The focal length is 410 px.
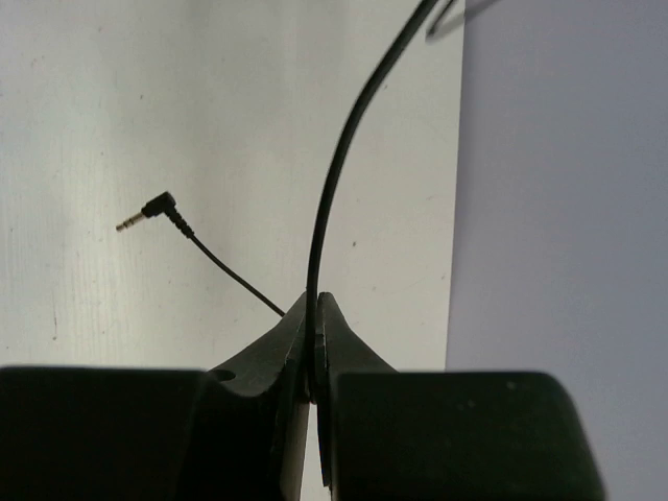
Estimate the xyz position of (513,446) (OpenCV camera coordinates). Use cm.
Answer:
(1.3, 1.4, 3.0)

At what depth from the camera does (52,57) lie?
30.4cm

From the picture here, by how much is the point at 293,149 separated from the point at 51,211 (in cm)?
23.6

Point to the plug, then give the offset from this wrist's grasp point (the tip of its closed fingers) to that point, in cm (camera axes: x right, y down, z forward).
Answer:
(157,207), offset (-15.2, -6.1, 21.5)

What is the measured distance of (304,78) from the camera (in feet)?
1.467

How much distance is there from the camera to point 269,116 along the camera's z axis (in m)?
0.426

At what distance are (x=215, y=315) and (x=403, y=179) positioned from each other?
1.035 ft

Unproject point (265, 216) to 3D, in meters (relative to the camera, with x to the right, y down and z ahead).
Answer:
(-0.073, -0.043, 0.437)

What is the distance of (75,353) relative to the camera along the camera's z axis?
13.22 inches

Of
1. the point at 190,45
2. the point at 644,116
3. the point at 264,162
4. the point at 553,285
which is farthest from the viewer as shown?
the point at 553,285

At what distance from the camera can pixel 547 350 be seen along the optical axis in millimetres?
567

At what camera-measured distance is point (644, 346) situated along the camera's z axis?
47.8 cm

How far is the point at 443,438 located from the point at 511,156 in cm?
63.1

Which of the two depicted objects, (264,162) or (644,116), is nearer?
(264,162)

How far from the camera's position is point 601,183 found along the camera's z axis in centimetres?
50.2

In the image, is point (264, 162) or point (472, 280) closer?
point (264, 162)

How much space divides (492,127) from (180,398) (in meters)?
0.659

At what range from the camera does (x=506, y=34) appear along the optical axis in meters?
0.581

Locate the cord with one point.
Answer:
(329, 177)
